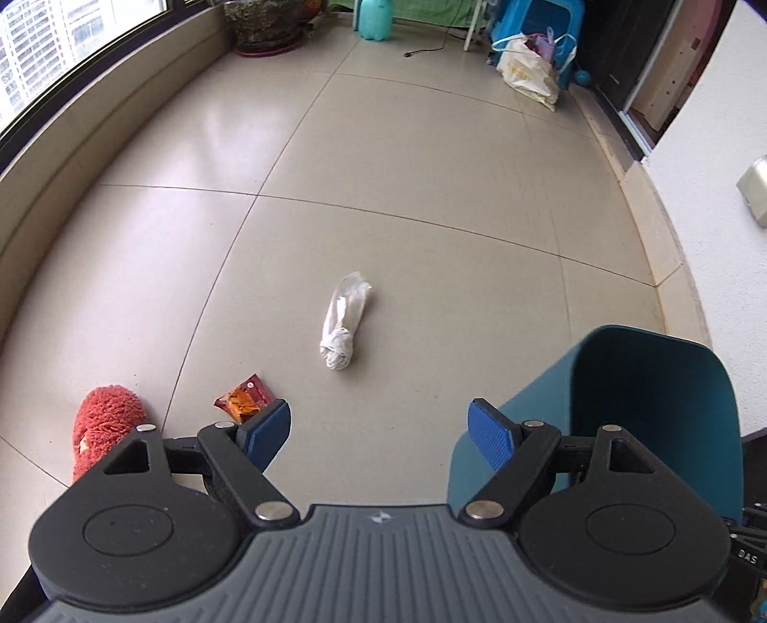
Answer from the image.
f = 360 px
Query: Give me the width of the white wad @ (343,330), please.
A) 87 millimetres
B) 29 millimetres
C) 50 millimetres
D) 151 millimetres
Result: C)
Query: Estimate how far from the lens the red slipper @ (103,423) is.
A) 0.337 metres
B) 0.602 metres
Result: A)
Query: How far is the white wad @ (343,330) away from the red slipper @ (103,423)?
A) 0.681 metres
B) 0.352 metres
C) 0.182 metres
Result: B)
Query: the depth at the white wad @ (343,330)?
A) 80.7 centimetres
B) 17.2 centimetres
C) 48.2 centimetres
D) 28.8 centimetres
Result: C)
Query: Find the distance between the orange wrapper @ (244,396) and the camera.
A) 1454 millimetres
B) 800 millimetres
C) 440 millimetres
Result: C)
